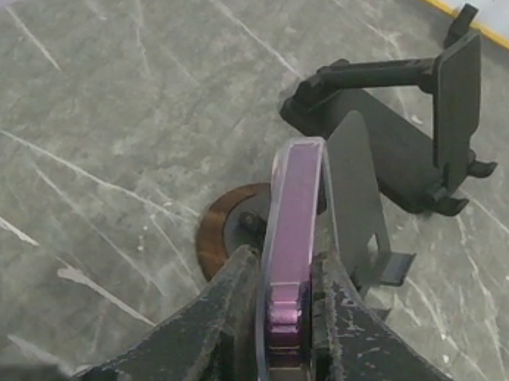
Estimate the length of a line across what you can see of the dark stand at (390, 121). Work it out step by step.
Actual size ≈ 9.5 cm
Endpoints: (378, 63), (410, 212)
Apparent size = √((410 - 378)² + (212 - 63)²) = 152 px
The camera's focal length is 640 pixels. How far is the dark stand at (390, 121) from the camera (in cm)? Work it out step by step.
Depth = focal length · actual size / apparent size = 640 · 9.5 / 152 = 40.0 cm
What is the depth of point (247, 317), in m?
0.108
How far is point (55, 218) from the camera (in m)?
0.307
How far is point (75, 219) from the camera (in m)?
0.311
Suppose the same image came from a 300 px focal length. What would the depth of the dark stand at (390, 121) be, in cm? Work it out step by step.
Depth = focal length · actual size / apparent size = 300 · 9.5 / 152 = 18.8 cm
